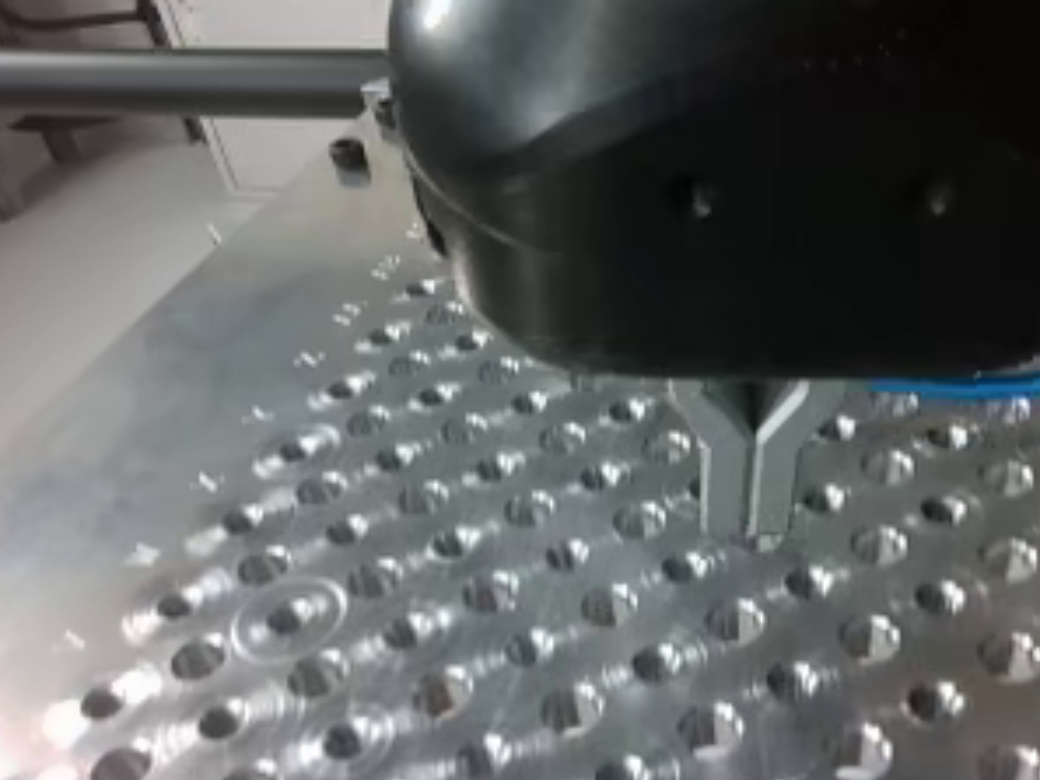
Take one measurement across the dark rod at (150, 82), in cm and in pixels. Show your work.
Real size ≈ 2.7 cm
Edges: (150, 50), (150, 113)
Apparent size = 113 - 50 = 63 px
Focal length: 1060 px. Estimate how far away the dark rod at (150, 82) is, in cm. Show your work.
Distance from the camera = focal length × real size / apparent size = 1060 × 2.7 / 63 = 45.4 cm
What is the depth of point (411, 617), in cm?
16.8
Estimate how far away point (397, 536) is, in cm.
18.3
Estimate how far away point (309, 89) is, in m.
0.46
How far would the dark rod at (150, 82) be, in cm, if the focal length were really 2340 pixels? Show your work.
Distance from the camera = focal length × real size / apparent size = 2340 × 2.7 / 63 = 100.3 cm
